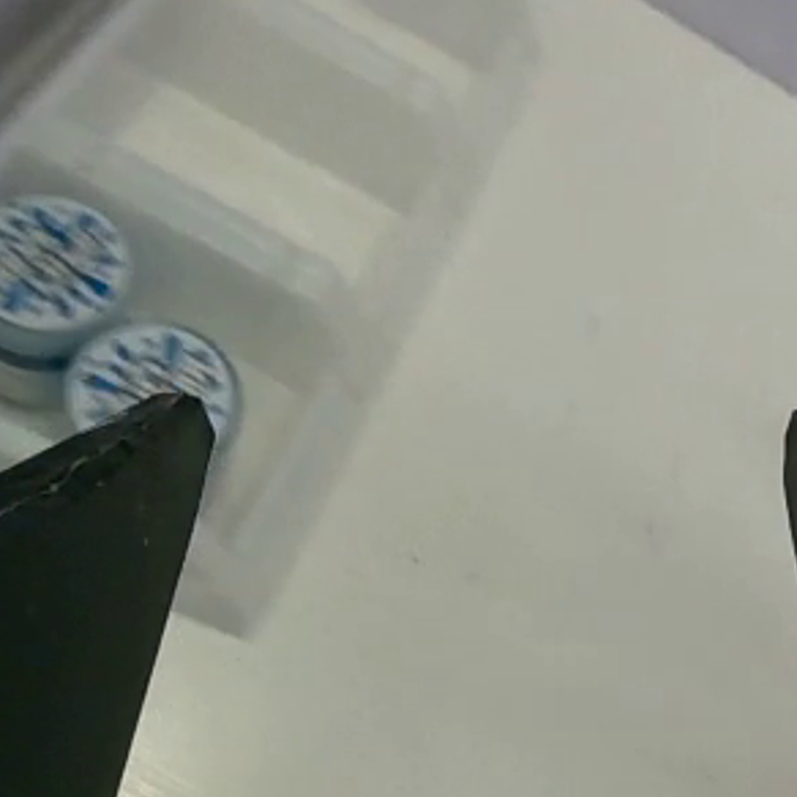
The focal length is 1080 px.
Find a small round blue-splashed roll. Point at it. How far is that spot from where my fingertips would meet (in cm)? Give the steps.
Where the fingertips would meet: at (489, 424), depth ≈ 14.9 cm
Small round blue-splashed roll: at (140, 361), depth ≈ 40.3 cm
Forward = object depth − fingertip depth = 40.3 − 14.9 = 25.4 cm
Right of the fingertips ≈ -14.2 cm
Down from the fingertips ≈ 0.5 cm
Total distance = √(forward² + right² + down²) = √(25.4² + (-14.2)² + 0.5²) = 29.1 cm
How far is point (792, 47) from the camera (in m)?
0.72
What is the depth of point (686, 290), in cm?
62.5
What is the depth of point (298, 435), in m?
0.45
